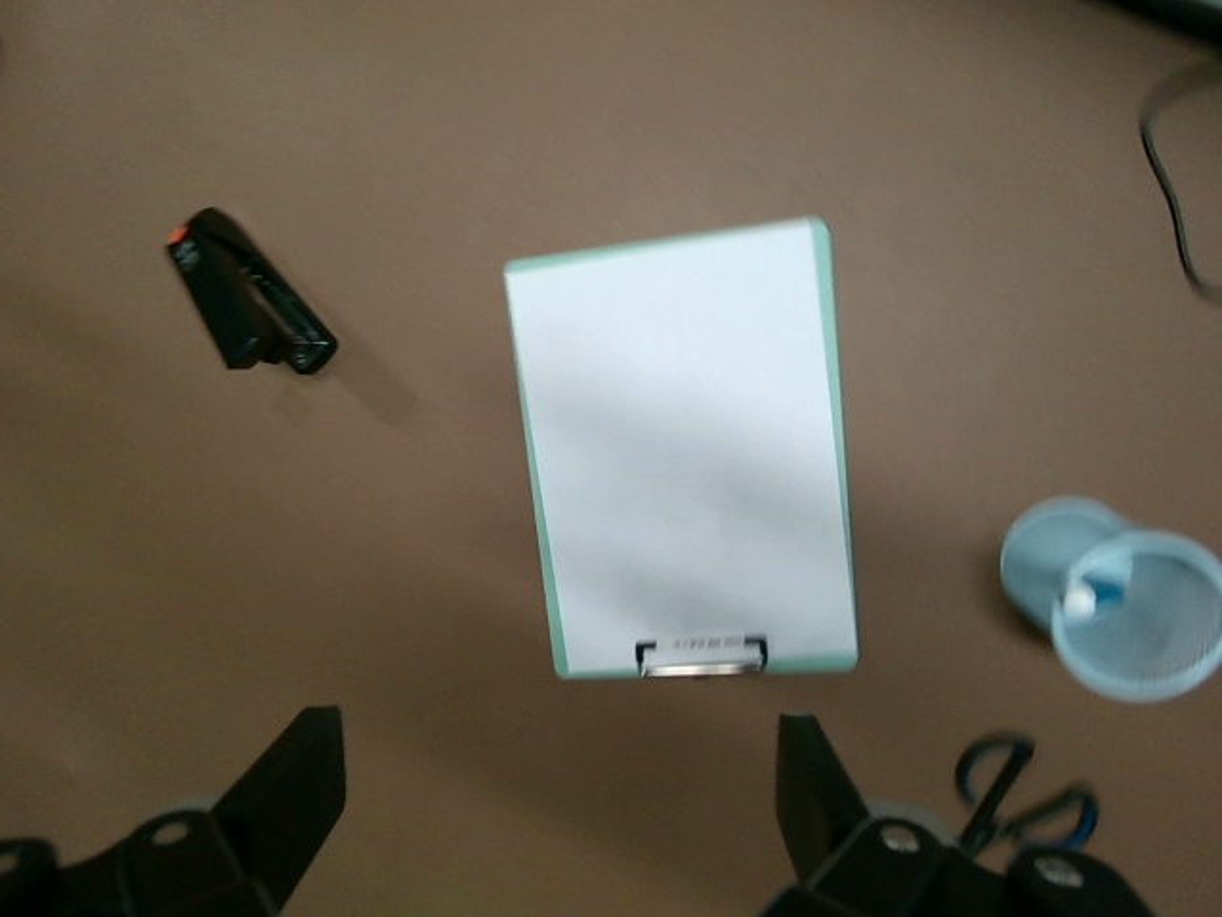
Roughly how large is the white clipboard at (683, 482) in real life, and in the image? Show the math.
True span ≈ 30.7 cm
Endpoints: (666, 240), (697, 672)
Span in pixels = √((697 - 666)² + (672 - 240)²) = 433 px
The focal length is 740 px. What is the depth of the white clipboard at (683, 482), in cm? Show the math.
Depth = focal length · true span / span in pixels = 740 · 30.7 / 433 = 52.5 cm
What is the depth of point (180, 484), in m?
0.595
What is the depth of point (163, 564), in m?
0.609
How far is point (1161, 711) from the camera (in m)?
0.493
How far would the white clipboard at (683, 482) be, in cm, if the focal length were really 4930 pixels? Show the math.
Depth = focal length · true span / span in pixels = 4930 · 30.7 / 433 = 349.5 cm
